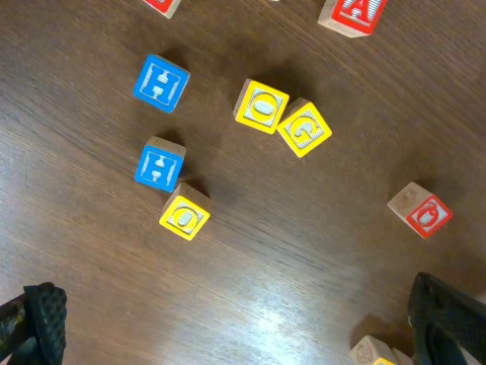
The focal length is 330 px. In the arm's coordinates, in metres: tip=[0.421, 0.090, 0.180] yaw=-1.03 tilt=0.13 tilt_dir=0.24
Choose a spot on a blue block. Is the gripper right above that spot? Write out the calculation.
Blue block: pixel (160, 162)
Spot straight below the gripper: (218, 149)
Error right in the picture: about -0.043 m
Error up in the picture: about -0.002 m
Picture right, in the arm's axes = (cos(yaw), sin(yaw)) = (cos(-1.03), sin(-1.03)) = (0.515, -0.857)
Picture up, in the arm's axes = (-sin(yaw), cos(yaw)) = (0.857, 0.515)
Move = error right * picture right + error up * picture up = -0.043 * (0.515, -0.857) + (-0.002) * (0.857, 0.515) = (-0.024, 0.036) m
New position = tip + move = (0.421, 0.090) + (-0.024, 0.036) = (0.397, 0.126) m
Distance to move = sqrt((-0.024)^2 + 0.036^2) = 0.043 m
Lined up (within 0.02 m)? 0.043 >= 0.02, so no
